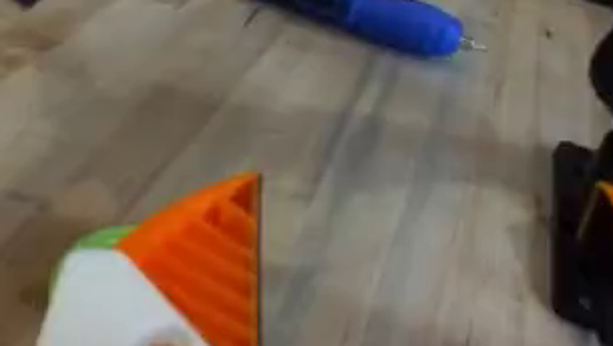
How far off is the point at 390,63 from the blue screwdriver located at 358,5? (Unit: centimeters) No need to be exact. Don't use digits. Six centimetres.
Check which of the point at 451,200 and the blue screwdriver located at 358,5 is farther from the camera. The blue screwdriver located at 358,5.
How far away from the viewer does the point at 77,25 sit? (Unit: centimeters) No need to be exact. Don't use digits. Fifty-nine centimetres.
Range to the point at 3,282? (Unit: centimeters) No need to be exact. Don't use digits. Thirty-six centimetres.
